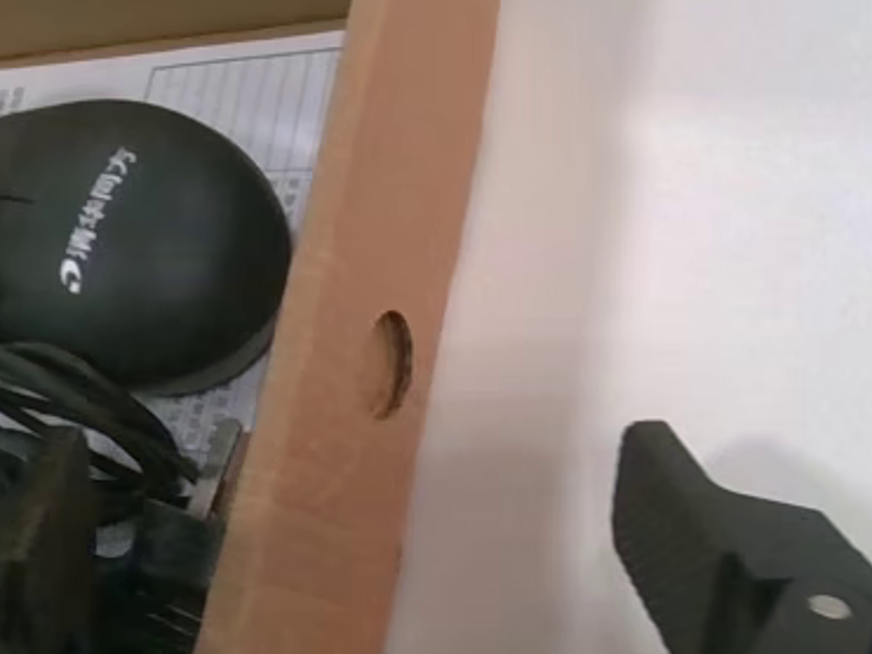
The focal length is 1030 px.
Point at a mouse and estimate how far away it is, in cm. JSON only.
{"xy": [104, 248], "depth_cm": 19.1}
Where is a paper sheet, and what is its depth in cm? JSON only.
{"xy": [247, 88], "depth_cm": 23.4}
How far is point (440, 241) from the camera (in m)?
0.19
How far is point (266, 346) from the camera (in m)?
0.20
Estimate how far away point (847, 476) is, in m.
0.16
